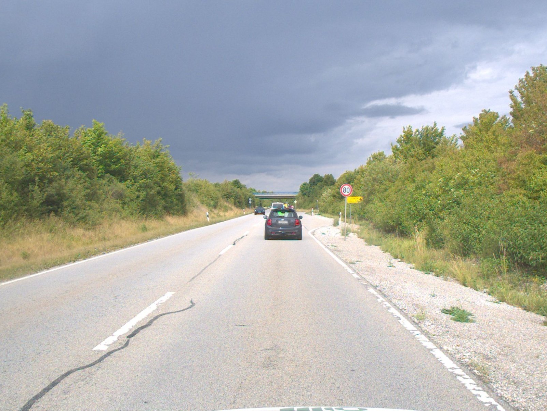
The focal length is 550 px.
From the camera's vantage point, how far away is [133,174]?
4034 centimetres

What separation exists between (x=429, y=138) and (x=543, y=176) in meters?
34.1

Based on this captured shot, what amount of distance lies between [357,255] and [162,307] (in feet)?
37.2

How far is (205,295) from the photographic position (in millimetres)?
9603

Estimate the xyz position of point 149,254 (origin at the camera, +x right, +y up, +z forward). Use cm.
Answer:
(-397, -151, 1796)

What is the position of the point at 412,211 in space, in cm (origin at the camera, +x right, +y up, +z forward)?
(586, -24, 2308)

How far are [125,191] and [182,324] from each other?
32831 mm

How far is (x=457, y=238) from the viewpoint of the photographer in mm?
16094

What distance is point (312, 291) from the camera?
1014 centimetres

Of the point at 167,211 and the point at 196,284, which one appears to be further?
the point at 167,211

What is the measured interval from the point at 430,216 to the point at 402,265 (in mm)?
3074

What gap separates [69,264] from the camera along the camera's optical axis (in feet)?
50.3

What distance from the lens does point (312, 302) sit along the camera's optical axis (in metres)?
8.79

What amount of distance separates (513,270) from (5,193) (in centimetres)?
1794

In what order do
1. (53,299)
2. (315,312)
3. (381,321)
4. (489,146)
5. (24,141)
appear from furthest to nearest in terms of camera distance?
(24,141), (489,146), (53,299), (315,312), (381,321)

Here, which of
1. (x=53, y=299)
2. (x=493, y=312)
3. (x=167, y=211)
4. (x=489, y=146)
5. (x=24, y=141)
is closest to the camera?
(x=493, y=312)

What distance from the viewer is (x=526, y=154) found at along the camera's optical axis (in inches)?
642

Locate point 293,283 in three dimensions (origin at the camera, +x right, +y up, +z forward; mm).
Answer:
(402, -1472, 10962)

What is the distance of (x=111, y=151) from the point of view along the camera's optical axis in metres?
39.4

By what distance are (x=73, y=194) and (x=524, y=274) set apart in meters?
22.6

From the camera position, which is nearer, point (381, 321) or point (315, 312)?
point (381, 321)

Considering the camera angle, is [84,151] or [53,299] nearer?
[53,299]

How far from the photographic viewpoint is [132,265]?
573 inches
